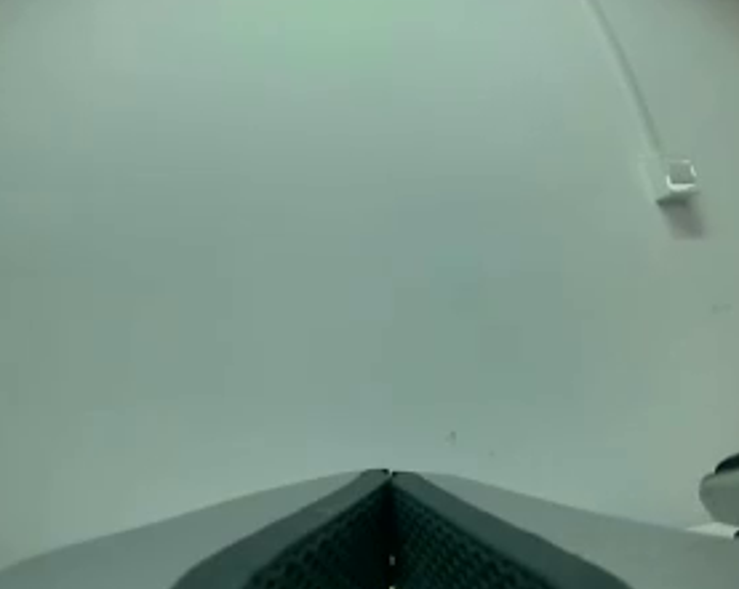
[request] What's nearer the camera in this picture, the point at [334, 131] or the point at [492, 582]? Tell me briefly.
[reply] The point at [492, 582] is the nearer one.
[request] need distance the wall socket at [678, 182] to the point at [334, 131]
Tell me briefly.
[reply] Straight line: 0.632 m.
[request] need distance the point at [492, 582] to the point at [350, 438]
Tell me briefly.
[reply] It's about 0.505 m.
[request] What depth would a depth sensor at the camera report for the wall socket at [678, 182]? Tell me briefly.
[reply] 0.611 m.
